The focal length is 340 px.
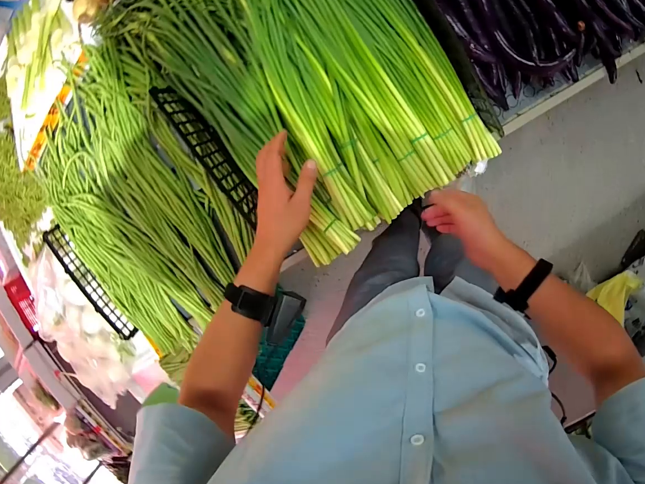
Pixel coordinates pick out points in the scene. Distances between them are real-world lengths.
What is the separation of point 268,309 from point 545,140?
4.120ft

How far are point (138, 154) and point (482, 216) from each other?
622 mm

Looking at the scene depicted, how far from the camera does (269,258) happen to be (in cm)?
42.1

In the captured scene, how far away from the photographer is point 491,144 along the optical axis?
478 mm

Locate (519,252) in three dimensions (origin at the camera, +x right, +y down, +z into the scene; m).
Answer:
(0.250, 0.015, 0.384)

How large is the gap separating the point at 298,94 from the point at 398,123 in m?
0.159

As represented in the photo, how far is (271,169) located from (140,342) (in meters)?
0.831

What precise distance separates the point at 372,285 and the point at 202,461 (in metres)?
0.488

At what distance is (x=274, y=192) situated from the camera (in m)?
0.417

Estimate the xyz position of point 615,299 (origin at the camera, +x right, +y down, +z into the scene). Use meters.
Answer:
(0.979, 0.205, 0.826)

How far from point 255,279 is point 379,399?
21.2 cm

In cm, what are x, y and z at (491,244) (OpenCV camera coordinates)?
(21.2, 0.4, 39.3)

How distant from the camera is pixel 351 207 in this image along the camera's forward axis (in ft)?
1.655

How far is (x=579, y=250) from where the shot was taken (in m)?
1.162

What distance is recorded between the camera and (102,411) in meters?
1.523

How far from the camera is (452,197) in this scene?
1.476 ft

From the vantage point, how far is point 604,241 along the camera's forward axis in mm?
1093

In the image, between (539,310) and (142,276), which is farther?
(142,276)

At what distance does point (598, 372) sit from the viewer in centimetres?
27.6
